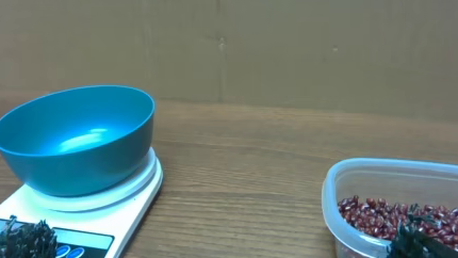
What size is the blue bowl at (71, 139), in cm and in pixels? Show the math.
Real size ~ 13.5 cm
Edges: (6, 159), (151, 123)
Apparent size = sqrt((151 - 6)**2 + (159 - 123)**2) = 149 px
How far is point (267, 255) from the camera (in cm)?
32.4
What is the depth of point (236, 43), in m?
0.60
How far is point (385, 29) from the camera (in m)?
0.53
